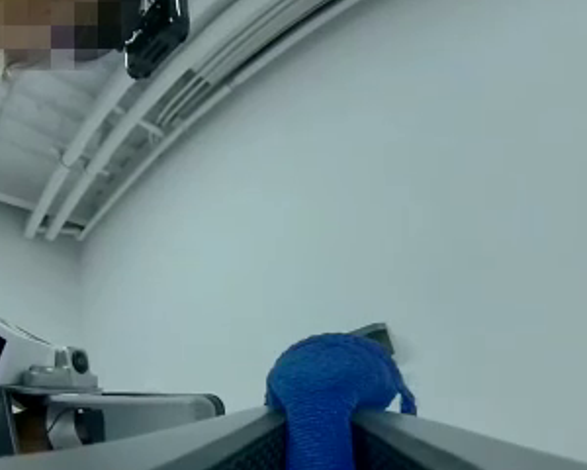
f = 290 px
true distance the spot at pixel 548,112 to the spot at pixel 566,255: 0.47 m
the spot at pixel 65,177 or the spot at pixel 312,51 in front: the spot at pixel 312,51
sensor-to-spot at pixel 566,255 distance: 0.59 m
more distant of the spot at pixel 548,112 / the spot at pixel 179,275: the spot at pixel 179,275
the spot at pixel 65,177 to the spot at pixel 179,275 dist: 1.14 m
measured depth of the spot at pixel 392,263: 0.87 m
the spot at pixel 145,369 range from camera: 1.46 m
